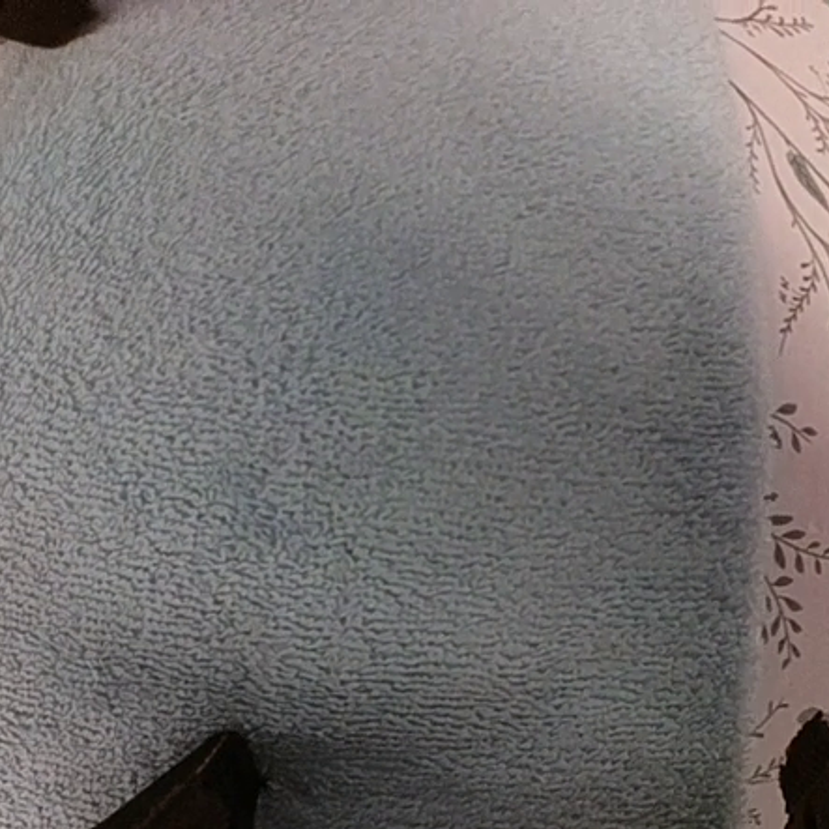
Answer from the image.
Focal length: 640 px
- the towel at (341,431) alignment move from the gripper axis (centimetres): 3.0 left, 4.5 up
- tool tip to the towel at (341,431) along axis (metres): 0.033
